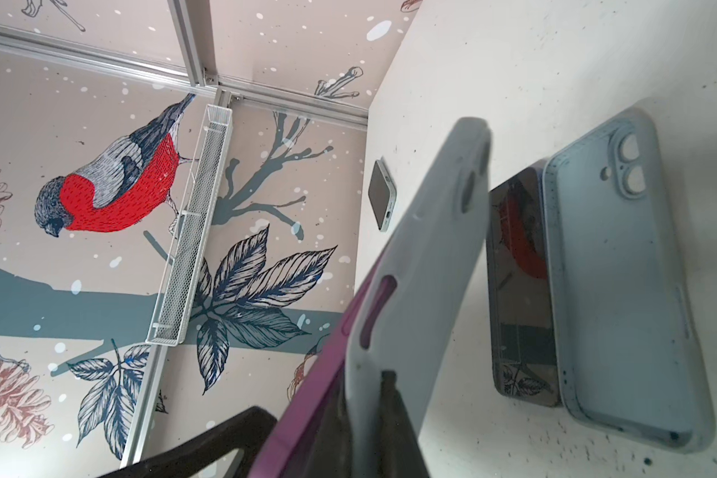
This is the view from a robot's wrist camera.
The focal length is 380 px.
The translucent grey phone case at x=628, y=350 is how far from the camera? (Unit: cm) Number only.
18.7
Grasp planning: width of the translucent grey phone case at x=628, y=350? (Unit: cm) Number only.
7.4
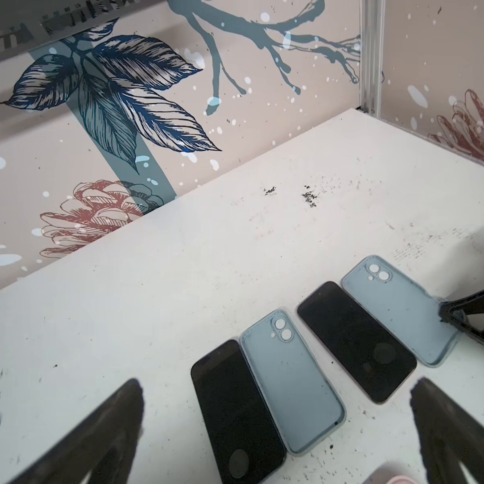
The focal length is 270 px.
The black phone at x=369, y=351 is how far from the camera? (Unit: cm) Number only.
33.5
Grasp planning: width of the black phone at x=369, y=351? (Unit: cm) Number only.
7.0
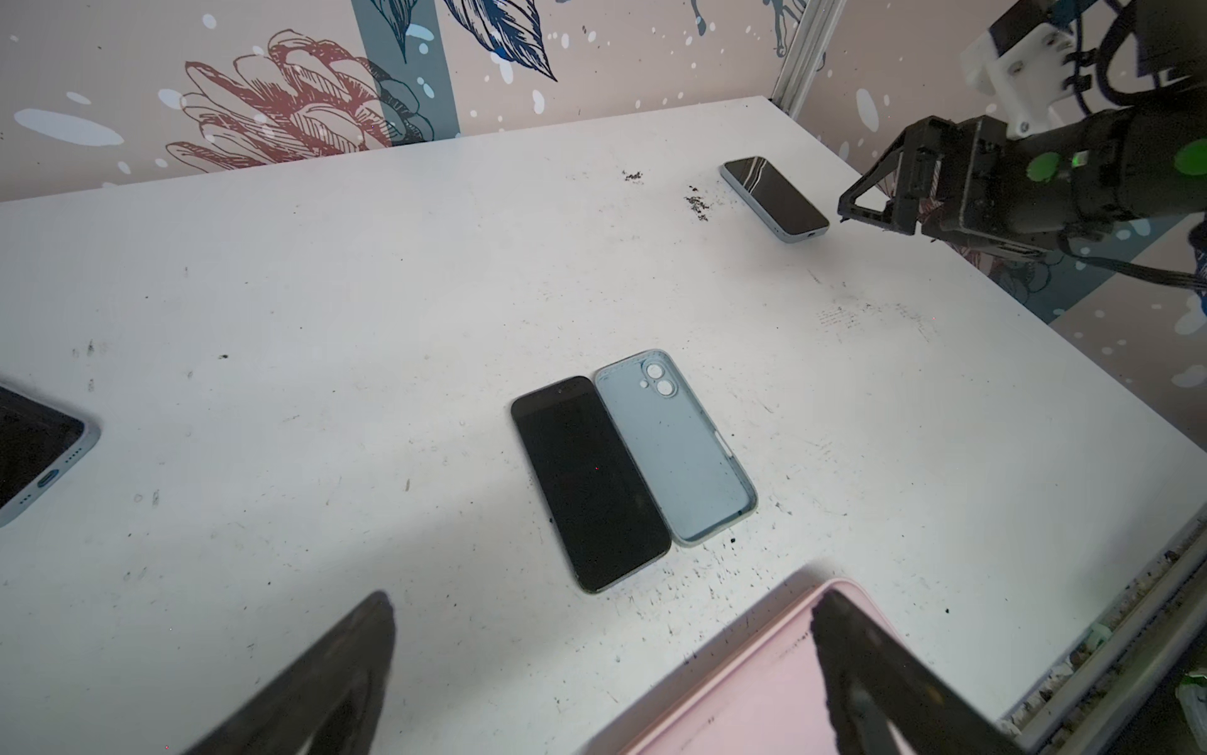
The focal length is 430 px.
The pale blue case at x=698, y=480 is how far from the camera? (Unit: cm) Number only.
32.9
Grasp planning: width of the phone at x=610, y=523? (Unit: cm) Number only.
7.1
